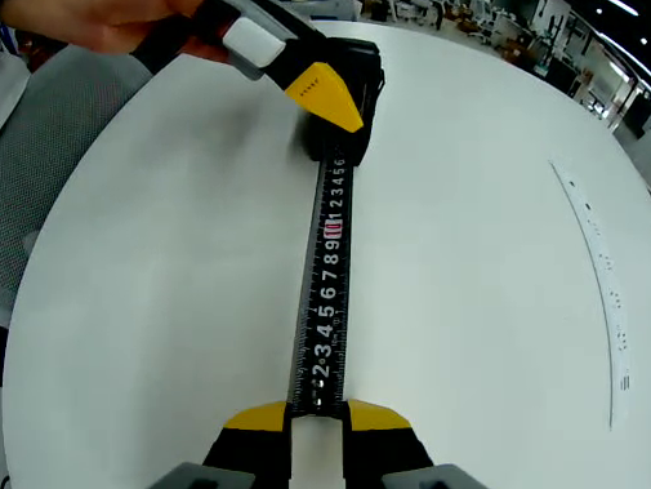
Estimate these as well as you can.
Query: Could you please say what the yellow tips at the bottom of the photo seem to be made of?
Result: They seem to be made of plastic.
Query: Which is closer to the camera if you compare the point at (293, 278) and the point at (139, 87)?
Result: The point at (293, 278).
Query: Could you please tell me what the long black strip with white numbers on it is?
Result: A tape measure's blade
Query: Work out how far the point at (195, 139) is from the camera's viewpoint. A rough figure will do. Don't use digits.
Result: Twenty-two centimetres.
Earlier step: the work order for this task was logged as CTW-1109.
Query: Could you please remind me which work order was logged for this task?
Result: CTW-1109
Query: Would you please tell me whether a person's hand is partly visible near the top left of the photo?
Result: Yes, part of a hand is visible there.
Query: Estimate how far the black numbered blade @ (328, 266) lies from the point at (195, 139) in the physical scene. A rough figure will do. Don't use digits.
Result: Eighteen centimetres.
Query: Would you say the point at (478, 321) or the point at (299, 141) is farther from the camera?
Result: The point at (299, 141).
